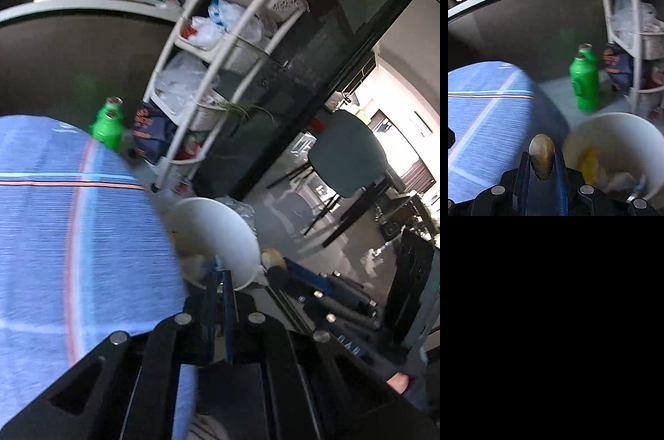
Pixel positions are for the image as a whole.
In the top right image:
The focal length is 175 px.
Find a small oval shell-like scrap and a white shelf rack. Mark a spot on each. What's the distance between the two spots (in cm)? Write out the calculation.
Small oval shell-like scrap: at (542, 156), depth ≈ 12.2 cm
White shelf rack: at (637, 10), depth ≈ 48.7 cm
Gap in the image plane ≈ 54.9 cm
Depth gap = 48.7 − 12.2 = 36.5 cm
Total distance = √(gap in the image plane² + depth gap²) = √(54.9² + 36.5²) = 65.9 cm
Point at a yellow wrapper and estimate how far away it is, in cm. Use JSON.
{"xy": [587, 163], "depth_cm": 37.4}
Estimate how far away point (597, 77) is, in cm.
91.1
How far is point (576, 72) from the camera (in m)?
0.858
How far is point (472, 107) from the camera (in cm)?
32.3
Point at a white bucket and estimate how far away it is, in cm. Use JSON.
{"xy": [645, 140], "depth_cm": 31.5}
